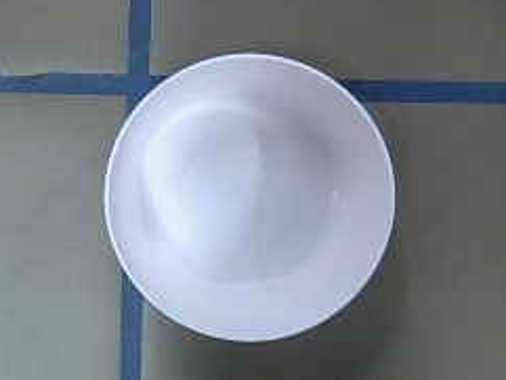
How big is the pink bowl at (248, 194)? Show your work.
Actual size ~ 12.7 cm
Edge pixels: (110, 160), (392, 237)
Size in pixels = sqrt((392 - 110)**2 + (237 - 160)**2) = 292 px
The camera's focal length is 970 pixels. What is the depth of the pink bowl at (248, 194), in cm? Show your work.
Distance = focal length * actual size / size in pixels = 970 * 12.7 / 292 = 42.2 cm
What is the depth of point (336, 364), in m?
0.454
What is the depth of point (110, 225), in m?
0.430
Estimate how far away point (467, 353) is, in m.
0.449
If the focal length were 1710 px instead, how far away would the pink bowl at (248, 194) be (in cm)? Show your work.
Distance = focal length * actual size / size in pixels = 1710 * 12.7 / 292 = 74.4 cm
